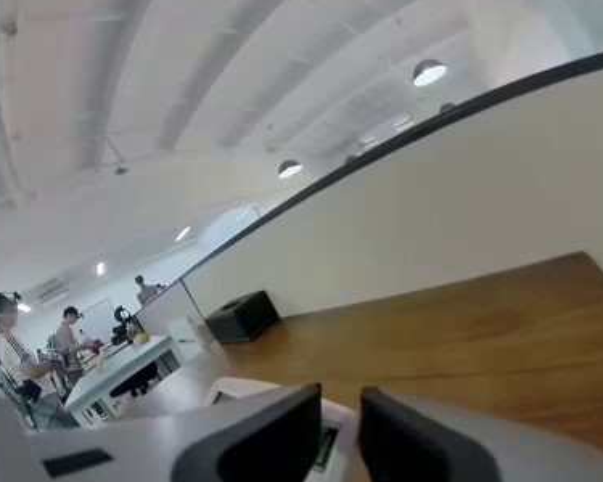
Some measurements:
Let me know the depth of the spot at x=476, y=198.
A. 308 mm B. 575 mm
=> A. 308 mm
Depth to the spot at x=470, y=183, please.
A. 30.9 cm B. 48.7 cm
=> A. 30.9 cm
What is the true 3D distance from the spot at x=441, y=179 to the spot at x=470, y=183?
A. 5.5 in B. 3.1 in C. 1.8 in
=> C. 1.8 in
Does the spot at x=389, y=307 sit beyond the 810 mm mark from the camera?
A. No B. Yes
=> A. No
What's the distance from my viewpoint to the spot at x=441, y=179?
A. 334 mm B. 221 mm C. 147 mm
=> A. 334 mm
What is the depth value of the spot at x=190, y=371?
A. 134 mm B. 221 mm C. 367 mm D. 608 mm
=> D. 608 mm
